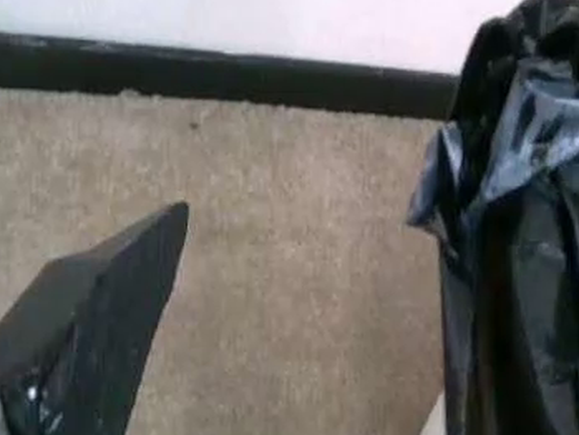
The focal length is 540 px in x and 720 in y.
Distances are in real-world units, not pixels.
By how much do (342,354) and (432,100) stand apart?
0.900ft

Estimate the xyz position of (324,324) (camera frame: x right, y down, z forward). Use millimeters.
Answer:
(36, 79, 523)

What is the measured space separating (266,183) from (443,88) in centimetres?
23.4

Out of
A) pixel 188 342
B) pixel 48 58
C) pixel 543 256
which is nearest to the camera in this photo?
pixel 543 256

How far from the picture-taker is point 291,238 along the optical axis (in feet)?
1.850

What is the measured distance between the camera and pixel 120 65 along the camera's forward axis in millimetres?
593

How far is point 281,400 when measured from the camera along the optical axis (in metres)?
0.484

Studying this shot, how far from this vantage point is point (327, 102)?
0.639m

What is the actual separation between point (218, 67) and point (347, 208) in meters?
0.184

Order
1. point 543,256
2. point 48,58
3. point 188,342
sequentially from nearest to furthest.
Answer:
1. point 543,256
2. point 188,342
3. point 48,58

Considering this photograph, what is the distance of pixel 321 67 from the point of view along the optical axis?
611 mm

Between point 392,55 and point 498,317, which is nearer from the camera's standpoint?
point 498,317

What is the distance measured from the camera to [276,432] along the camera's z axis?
47.1 centimetres

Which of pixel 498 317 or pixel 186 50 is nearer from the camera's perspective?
pixel 498 317

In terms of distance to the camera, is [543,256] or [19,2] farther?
[19,2]

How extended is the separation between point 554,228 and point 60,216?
0.459m

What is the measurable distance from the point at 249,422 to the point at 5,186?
294mm

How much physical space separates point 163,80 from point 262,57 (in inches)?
4.35

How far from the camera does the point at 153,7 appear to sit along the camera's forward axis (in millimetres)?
553

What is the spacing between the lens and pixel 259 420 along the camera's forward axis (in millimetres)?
473

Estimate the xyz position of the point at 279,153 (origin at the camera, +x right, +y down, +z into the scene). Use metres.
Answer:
(-0.008, -0.053, 0.611)

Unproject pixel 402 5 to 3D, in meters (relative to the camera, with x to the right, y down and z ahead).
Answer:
(0.122, -0.169, 0.563)

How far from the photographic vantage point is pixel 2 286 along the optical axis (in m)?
0.504
